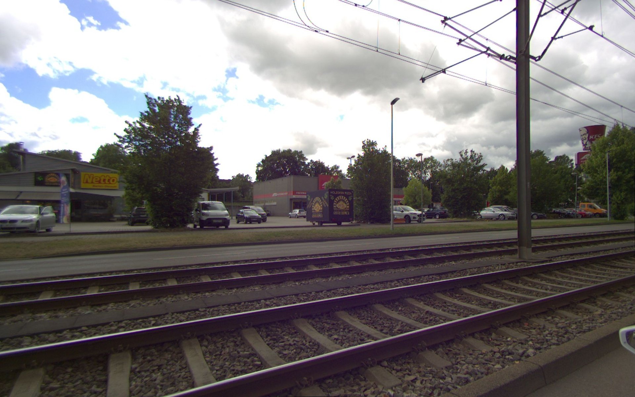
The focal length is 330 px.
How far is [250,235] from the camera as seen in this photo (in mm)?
16462

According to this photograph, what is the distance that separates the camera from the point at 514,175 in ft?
30.3

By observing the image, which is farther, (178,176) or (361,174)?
(361,174)

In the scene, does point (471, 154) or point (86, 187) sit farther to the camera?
point (86, 187)

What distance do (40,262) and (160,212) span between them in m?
10.0

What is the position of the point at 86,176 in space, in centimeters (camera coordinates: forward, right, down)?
(3990, -2855, -288)

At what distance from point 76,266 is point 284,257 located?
216 inches

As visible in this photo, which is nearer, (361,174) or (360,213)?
(361,174)

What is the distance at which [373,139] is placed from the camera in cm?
2957

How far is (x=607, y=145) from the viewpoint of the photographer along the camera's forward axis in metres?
41.6

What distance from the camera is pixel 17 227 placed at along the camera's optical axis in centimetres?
1540

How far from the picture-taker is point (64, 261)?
33.0ft

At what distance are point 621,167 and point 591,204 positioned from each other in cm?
1233

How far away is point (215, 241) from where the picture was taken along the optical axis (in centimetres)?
1482

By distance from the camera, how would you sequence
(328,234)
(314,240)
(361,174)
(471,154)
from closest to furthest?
(314,240)
(328,234)
(361,174)
(471,154)

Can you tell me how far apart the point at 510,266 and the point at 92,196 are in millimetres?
42404

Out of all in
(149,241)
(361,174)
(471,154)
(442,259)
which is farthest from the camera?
(471,154)

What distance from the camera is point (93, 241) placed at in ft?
43.3

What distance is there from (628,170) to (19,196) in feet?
224

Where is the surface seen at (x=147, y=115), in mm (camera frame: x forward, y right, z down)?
(18806, -9977, -4709)

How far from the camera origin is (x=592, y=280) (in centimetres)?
658

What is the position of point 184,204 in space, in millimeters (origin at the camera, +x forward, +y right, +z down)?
(19845, -8238, 196)

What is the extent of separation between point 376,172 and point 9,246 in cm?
2296
